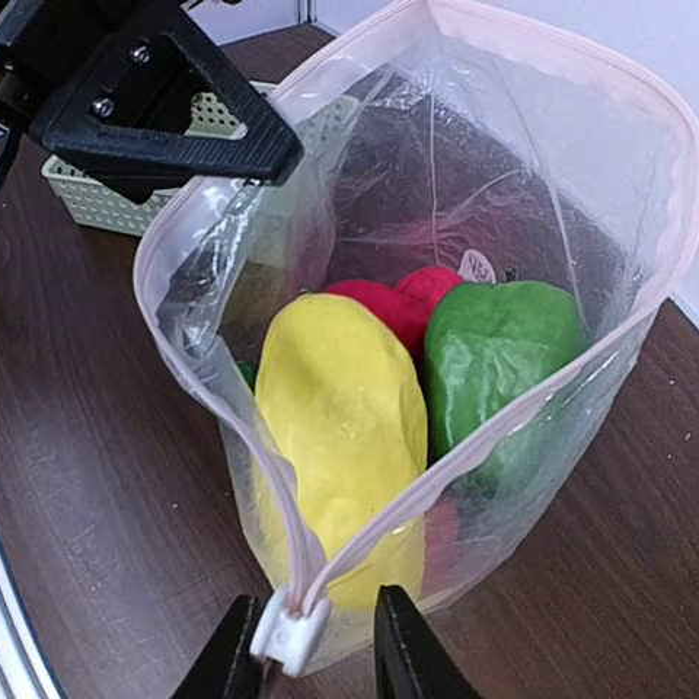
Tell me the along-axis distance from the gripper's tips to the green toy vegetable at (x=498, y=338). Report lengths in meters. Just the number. 0.096
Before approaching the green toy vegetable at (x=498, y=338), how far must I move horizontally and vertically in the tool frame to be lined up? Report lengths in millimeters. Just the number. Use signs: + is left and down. (-66, -21)
